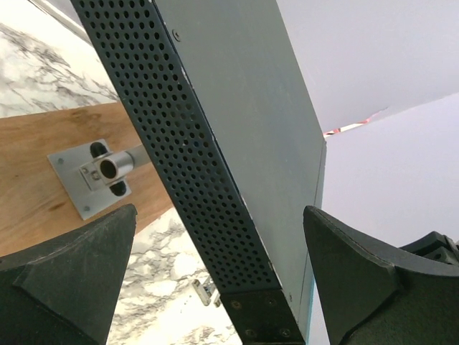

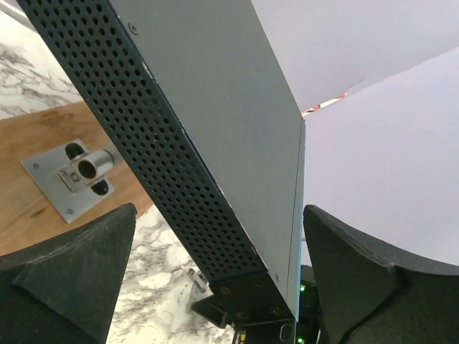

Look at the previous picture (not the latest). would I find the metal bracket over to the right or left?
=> left
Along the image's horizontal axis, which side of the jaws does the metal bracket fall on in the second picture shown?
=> left
